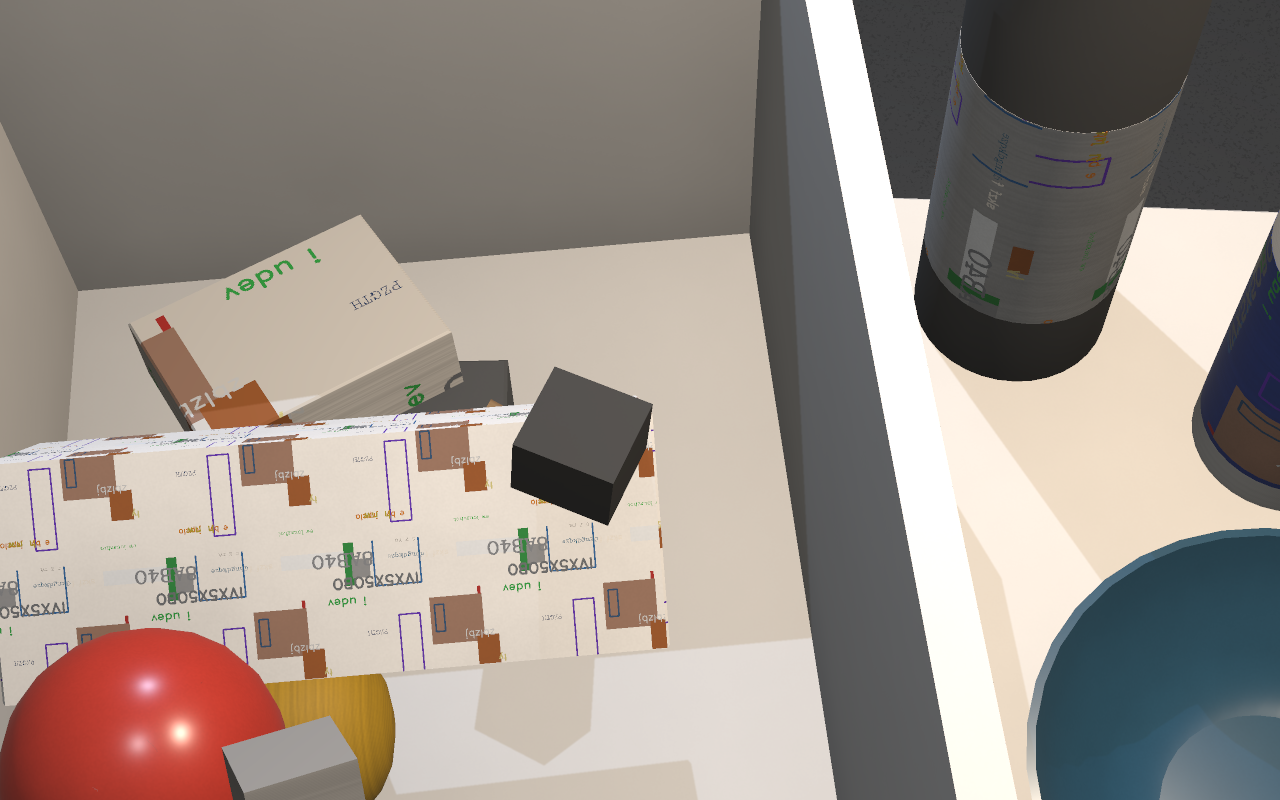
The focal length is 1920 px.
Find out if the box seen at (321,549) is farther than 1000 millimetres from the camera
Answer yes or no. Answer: No.
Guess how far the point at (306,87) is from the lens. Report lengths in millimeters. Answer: About 687 millimetres.
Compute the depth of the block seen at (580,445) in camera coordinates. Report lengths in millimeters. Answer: About 534 millimetres.
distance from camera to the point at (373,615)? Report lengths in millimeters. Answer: About 561 millimetres.
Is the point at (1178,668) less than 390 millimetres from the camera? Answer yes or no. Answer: No.
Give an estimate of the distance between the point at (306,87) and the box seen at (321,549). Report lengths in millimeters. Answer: About 203 millimetres.
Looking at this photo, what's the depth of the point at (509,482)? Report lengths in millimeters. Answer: About 561 millimetres.
